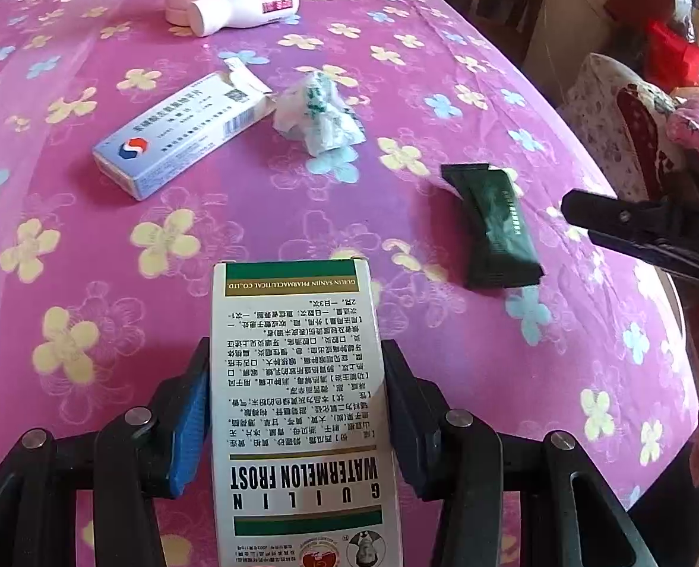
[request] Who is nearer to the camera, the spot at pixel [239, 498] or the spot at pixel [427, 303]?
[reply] spot at pixel [239, 498]
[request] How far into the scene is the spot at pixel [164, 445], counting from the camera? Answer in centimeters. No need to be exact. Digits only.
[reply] 7
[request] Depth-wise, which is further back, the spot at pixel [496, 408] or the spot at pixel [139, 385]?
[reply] spot at pixel [496, 408]
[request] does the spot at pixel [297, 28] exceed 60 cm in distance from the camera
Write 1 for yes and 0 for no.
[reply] 0
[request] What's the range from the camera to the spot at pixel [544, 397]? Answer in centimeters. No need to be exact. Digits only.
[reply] 18
